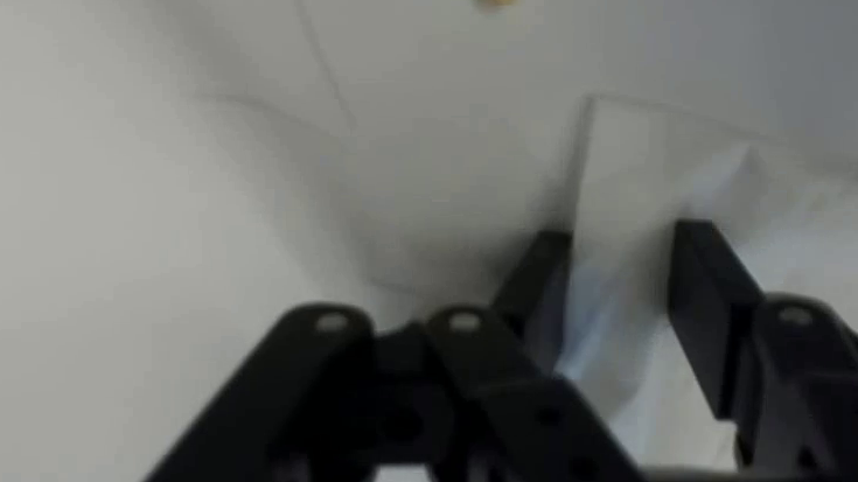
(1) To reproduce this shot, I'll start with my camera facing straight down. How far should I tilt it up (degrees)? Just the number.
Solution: 19
